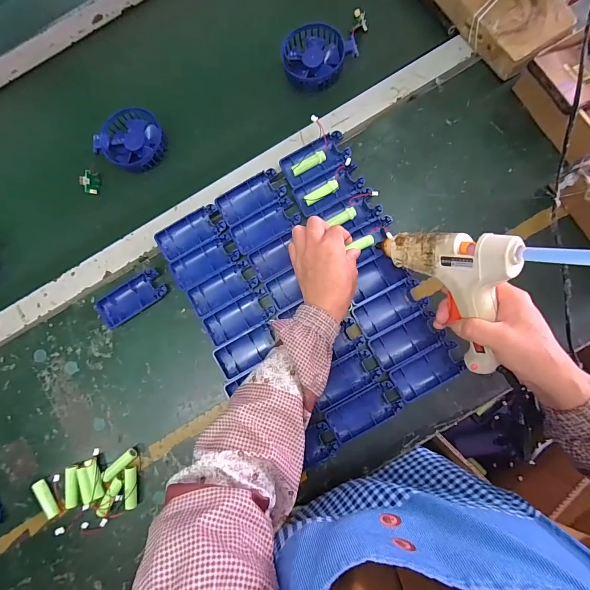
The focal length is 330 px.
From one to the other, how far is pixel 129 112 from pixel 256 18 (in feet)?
1.02

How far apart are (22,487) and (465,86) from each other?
2.696 feet

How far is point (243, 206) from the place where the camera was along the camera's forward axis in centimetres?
46.4

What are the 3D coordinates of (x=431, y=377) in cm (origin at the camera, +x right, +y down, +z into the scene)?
(17.4, 10.5, 42.3)

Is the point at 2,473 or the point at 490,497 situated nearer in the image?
the point at 490,497

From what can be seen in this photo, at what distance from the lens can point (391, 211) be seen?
0.46 meters

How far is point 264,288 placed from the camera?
44.5 centimetres

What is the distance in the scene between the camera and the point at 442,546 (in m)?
0.24

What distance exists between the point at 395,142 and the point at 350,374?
12.79 inches

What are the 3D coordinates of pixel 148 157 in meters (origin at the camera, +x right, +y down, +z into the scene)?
(-0.212, -0.200, 0.481)

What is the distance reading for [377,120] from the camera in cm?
46.6

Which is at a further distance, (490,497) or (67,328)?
(67,328)

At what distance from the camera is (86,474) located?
43.3cm

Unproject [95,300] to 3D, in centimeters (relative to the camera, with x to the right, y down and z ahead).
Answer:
(-28.1, 0.7, 46.7)

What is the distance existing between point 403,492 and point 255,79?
70.0 cm

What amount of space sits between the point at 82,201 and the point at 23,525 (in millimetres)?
463

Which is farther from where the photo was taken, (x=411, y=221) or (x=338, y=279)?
(x=411, y=221)

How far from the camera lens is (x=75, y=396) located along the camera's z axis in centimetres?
45.8

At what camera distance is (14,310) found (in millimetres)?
473

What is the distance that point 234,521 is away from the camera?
0.26m

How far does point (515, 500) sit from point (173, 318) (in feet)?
1.42
